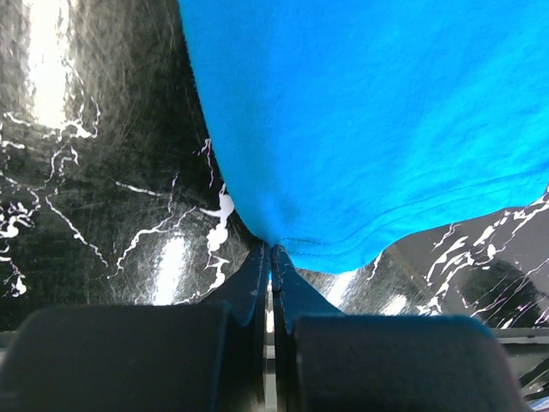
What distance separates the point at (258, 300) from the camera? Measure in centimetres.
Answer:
8.4 cm
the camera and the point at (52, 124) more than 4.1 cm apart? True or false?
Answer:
true
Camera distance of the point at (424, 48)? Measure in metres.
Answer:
0.112 m
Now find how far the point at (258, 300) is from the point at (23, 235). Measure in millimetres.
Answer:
91 mm
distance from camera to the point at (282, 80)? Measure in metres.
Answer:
0.106 m
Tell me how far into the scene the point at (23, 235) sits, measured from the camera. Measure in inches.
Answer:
4.5 in
